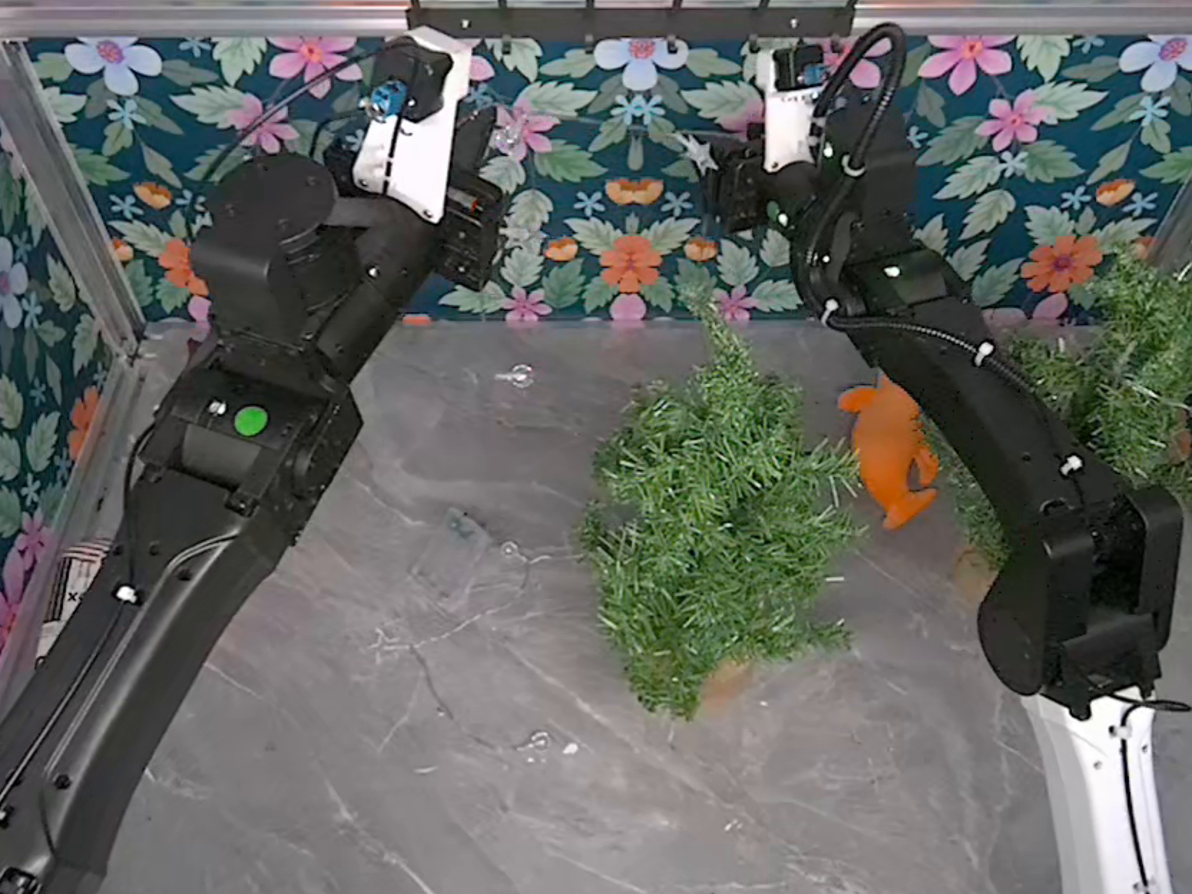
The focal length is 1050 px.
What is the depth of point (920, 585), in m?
1.016
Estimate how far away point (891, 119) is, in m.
0.734
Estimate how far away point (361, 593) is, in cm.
101.2
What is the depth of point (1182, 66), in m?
1.009
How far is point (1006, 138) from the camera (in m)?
1.077
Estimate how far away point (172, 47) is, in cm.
99.0
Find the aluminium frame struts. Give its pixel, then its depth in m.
(5, 25), 0.946 m
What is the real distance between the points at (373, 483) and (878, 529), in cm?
51.7
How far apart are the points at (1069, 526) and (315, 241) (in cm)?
43.7
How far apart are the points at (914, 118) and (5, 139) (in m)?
0.901
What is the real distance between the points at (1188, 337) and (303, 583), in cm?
77.8
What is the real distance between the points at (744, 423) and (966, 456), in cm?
14.2
